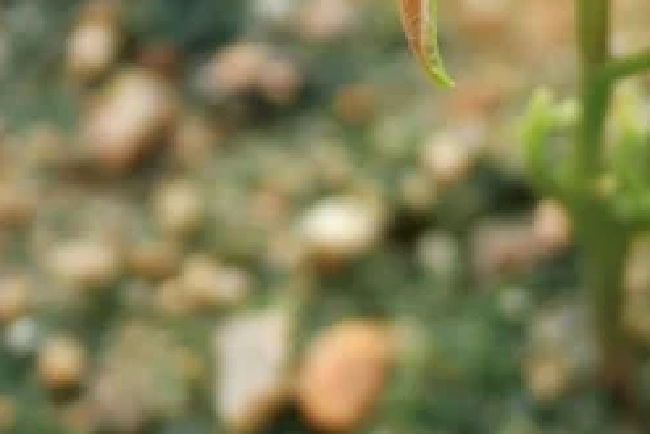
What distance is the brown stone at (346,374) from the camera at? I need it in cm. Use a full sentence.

Along the camera's viewing axis, the brown stone at (346,374) is 34.6 cm out.

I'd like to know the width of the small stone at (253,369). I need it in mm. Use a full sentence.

Side to side, the width of the small stone at (253,369) is about 11 mm.

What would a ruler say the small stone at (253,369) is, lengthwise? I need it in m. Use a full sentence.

Physically, the small stone at (253,369) is about 0.017 m in length.

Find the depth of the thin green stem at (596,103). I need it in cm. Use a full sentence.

The thin green stem at (596,103) is at a depth of 30.8 cm.

